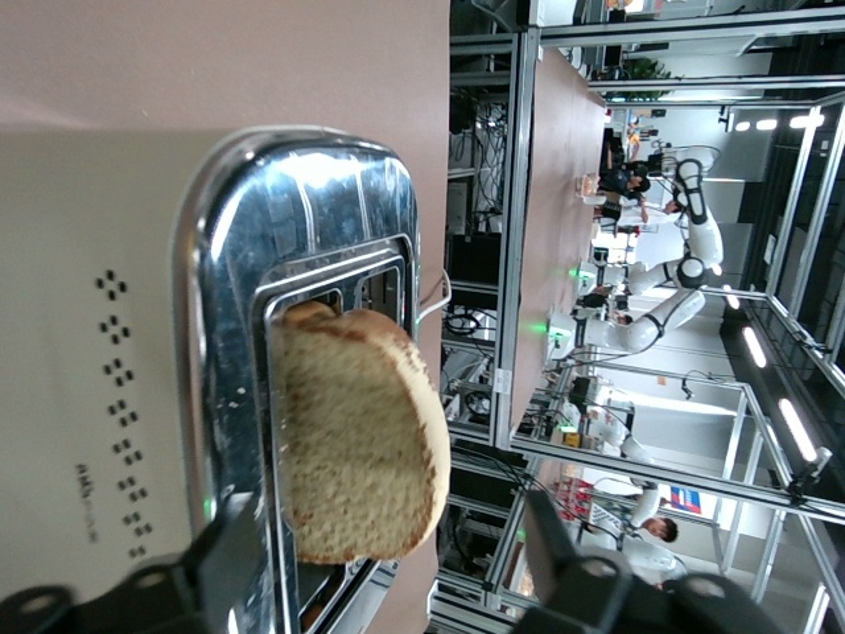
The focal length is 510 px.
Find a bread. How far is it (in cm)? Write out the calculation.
Location: (359, 445)
Opposite edges: (354, 310), (371, 558)
Apparent size = √((371 - 354)² + (558 - 310)²) = 249 px
Physical size ≈ 9.7 cm
Distance = focal length · physical size / apparent size = 510 · 9.7 / 249 = 19.9 cm
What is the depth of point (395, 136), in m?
0.614
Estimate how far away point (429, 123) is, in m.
0.699
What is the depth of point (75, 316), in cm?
15.2
